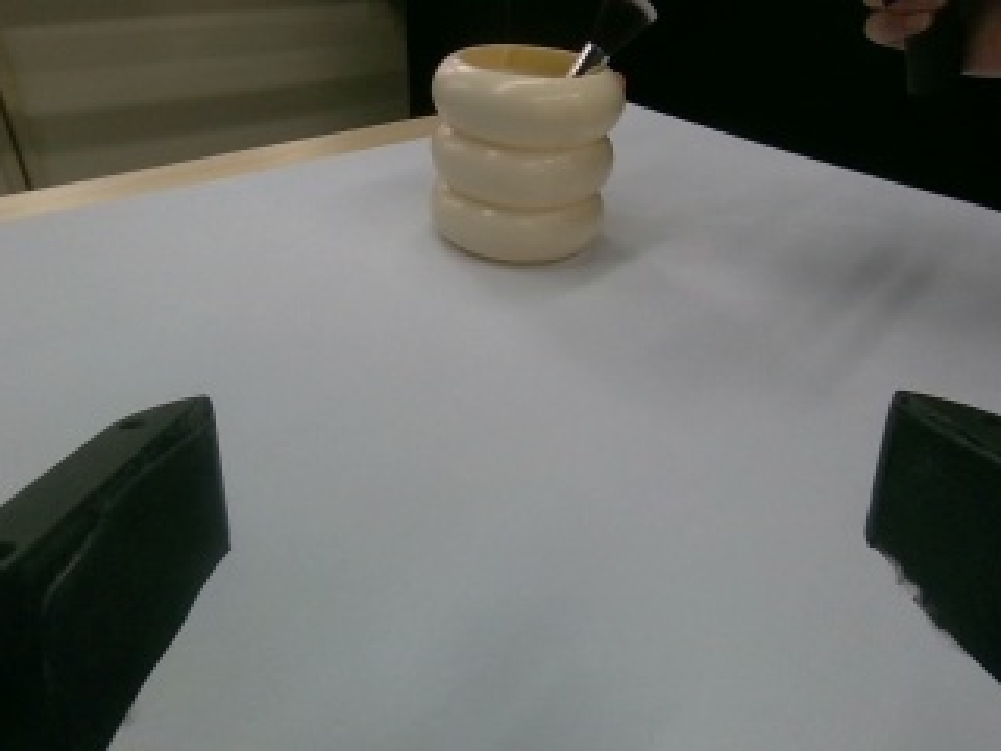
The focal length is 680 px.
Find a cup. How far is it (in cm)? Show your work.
Position in the image: (520, 145)
Opposite edges: (433, 153), (611, 153)
Span in pixels = 611 - 433 = 178 px
Actual span ≈ 9.6 cm
Depth = focal length * actual span / span in pixels = 680 * 9.6 / 178 = 36.7 cm
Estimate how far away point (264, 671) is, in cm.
18.0
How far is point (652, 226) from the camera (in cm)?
43.7
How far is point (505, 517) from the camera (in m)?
0.229
